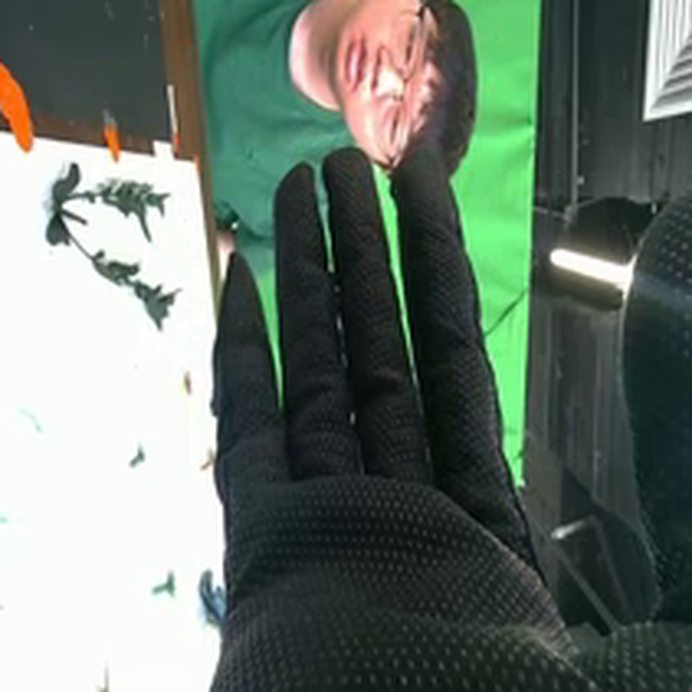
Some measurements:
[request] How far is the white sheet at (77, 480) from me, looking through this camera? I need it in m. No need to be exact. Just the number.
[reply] 0.19
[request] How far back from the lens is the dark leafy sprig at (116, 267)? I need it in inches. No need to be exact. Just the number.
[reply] 10
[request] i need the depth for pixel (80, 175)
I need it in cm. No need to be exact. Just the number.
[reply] 21
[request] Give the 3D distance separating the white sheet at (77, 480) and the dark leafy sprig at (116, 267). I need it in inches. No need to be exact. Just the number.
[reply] 3
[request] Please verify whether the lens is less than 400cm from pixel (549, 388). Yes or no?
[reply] Yes.
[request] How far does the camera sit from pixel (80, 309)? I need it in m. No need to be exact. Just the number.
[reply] 0.20
